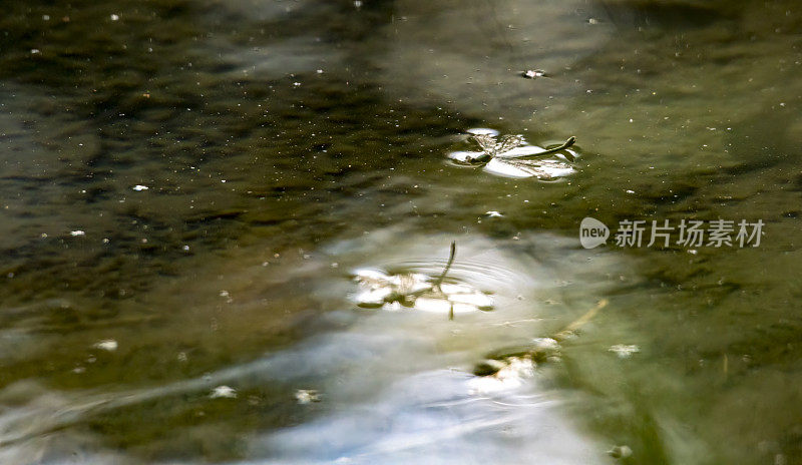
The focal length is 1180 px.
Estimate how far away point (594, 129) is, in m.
0.84
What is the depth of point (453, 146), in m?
0.82
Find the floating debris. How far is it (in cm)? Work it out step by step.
Location: (530, 351)
Edge pixels: (476, 382), (607, 304)
Size in pixels = √((607 − 476)² + (382 − 304)²) = 152 px
Physical size ≈ 8.0 cm
Distance from the camera = focal length × physical size / size in pixels = 1180 × 8.0 / 152 = 62.1 cm
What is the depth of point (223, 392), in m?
0.60
